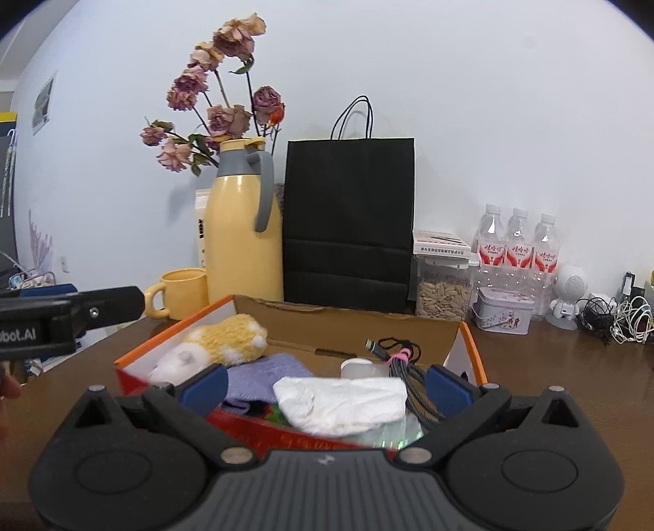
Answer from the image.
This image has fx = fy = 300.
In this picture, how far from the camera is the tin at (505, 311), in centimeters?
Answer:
47.6
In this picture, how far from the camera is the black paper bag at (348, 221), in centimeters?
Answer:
55.0
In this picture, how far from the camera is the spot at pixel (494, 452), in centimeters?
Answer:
5.1
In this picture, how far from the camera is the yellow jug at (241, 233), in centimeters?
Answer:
46.1
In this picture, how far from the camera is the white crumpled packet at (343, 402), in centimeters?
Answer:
22.6
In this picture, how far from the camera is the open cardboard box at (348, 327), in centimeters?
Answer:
40.0
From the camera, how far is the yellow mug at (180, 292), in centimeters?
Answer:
49.7
